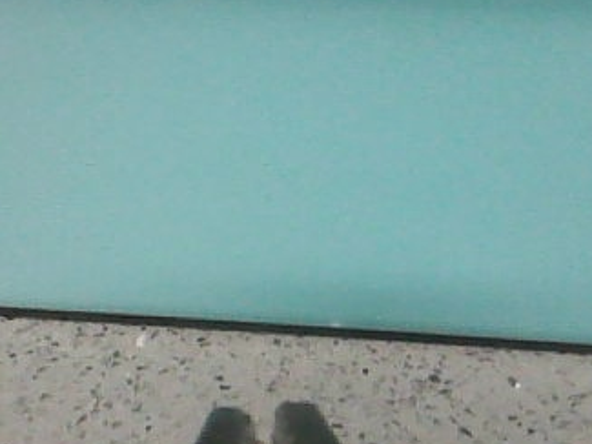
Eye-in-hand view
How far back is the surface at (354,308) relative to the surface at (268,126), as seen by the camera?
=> 31 mm
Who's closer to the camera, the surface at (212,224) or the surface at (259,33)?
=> the surface at (259,33)
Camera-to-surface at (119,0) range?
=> 165 mm
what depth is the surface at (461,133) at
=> 180 mm
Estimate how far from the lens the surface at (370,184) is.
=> 188 mm
